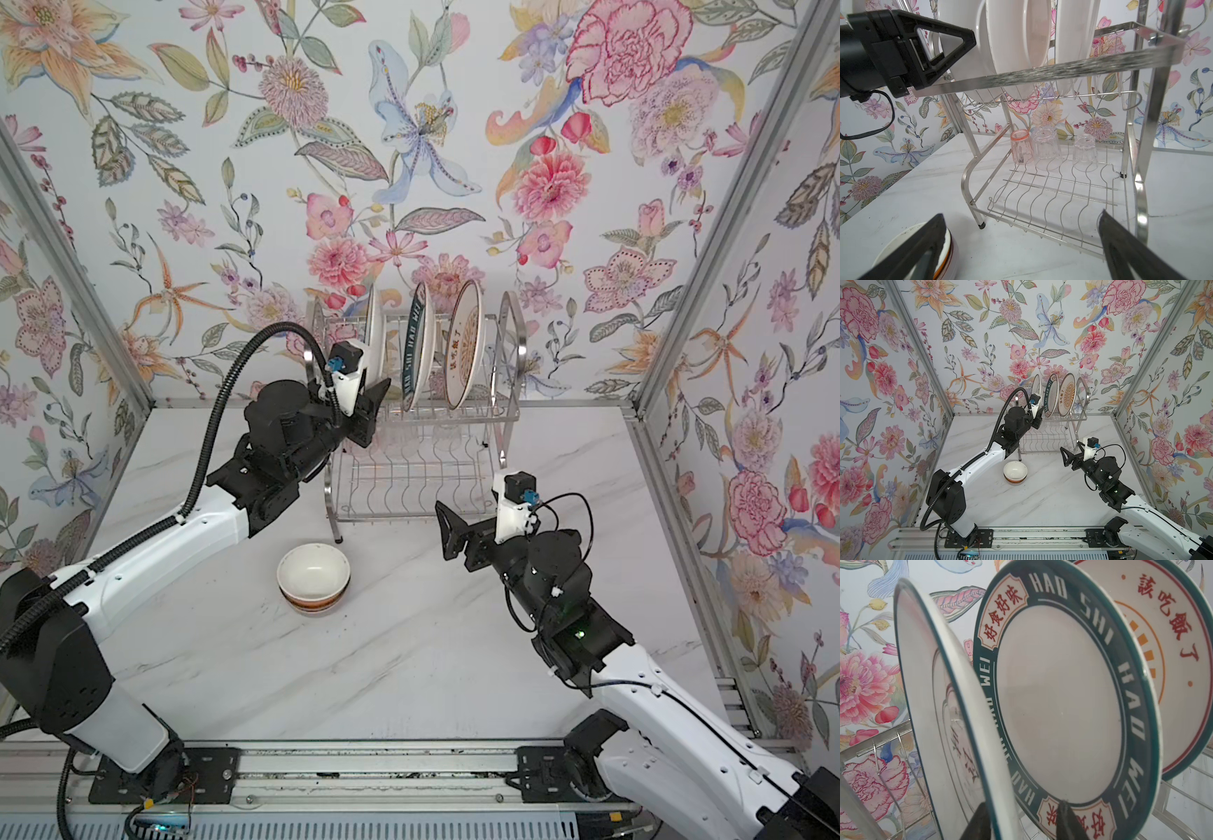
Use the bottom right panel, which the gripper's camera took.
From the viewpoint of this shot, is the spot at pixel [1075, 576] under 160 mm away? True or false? true
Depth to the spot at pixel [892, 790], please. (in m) Estimated at 0.445 m.
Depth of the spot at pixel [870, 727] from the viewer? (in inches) Somewhere near 15.2 in.
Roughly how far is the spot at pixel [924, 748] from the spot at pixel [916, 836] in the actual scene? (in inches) Around 15.7 in.
